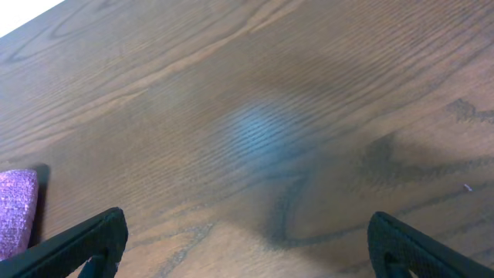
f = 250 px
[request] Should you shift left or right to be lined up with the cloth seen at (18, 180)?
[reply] My answer: left.
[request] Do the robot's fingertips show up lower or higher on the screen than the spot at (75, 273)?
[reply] In the photo, the robot's fingertips appear higher than the spot at (75, 273).
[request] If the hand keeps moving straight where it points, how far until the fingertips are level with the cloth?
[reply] I'd say 14.6 centimetres.
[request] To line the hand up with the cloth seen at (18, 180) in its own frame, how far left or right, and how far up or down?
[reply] Shift 24.1 centimetres to the left and 7.8 centimetres down.
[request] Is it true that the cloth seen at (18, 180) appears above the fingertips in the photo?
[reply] Yes.
